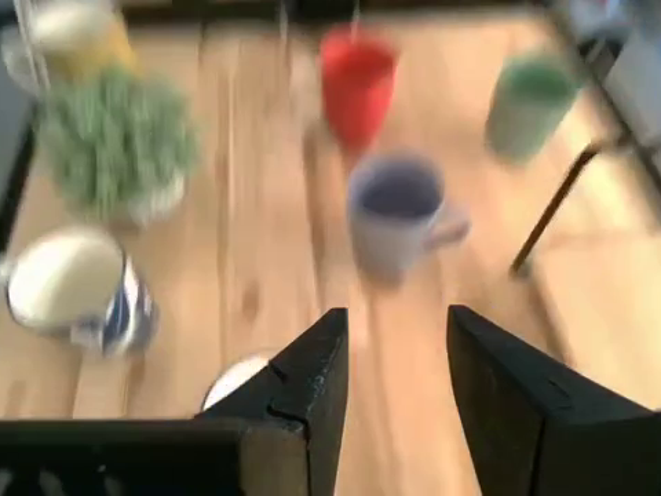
Prompt: Would telling the robot to swing its gripper leftward in the camera frame send it away from it or toward it, with respect to the blue-grey mug at (75, 288)?
Response: toward it

Prompt: If the wrist rolled 180 degrees so the camera is upside down, would the blue-grey mug at (75, 288) show up to the right or left of the red mug at (358, 61)?
Response: right

